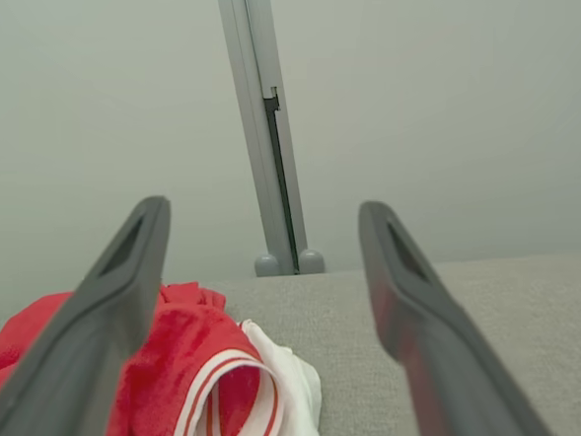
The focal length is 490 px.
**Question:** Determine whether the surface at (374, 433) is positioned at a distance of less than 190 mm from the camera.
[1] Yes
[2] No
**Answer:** 2

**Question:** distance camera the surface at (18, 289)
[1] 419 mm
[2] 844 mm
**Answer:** 2

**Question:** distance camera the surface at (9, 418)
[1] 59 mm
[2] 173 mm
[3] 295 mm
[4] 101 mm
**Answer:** 1

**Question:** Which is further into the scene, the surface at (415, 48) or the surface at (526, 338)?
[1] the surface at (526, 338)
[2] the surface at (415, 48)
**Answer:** 2

